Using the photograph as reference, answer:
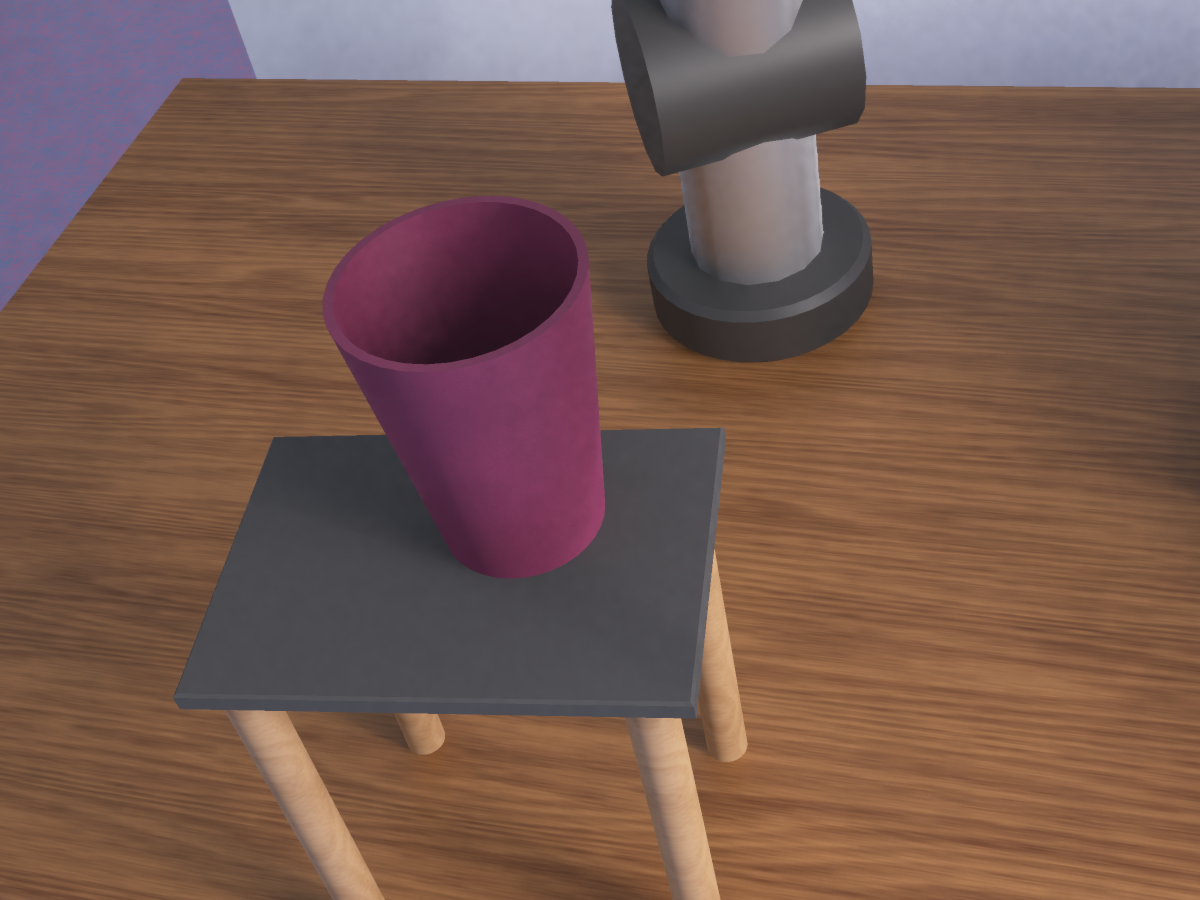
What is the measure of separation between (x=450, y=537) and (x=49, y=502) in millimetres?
407

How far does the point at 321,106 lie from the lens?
3.437 feet

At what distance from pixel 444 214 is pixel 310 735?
0.987ft

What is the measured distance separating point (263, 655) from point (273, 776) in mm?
52

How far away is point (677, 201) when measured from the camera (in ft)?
2.982

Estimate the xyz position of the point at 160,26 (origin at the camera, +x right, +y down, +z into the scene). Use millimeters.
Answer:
(-764, -736, 2706)

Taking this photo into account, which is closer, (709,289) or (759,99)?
(759,99)

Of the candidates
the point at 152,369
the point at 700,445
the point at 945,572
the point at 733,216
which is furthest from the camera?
the point at 152,369

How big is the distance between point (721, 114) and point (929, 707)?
0.277 m

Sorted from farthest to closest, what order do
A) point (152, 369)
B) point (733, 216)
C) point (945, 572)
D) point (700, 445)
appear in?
point (152, 369), point (733, 216), point (945, 572), point (700, 445)

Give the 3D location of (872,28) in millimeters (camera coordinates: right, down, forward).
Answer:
(184, -284, 1049)

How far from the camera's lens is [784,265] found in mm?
785

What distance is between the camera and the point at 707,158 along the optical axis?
0.730m

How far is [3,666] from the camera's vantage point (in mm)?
739

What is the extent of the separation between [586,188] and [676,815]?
1.685 feet

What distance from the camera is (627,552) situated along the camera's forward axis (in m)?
0.492

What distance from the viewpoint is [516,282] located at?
1.574 ft

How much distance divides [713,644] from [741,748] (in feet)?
0.241

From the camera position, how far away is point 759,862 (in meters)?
0.603

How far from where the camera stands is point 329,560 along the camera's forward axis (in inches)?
20.10

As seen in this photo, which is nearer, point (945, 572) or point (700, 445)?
point (700, 445)

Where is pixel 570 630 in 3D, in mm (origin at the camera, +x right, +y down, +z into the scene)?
(-9, 55, 474)
